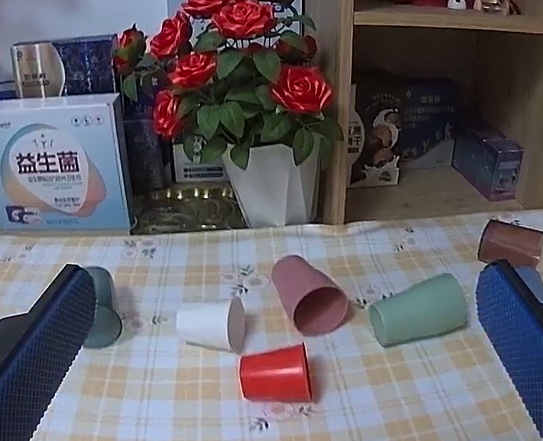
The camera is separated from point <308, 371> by 47 centimetres.
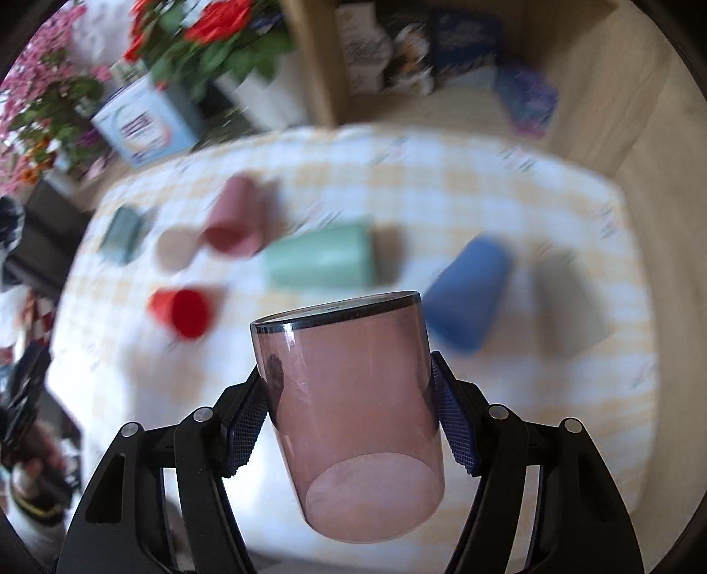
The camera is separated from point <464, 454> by 7 centimetres.
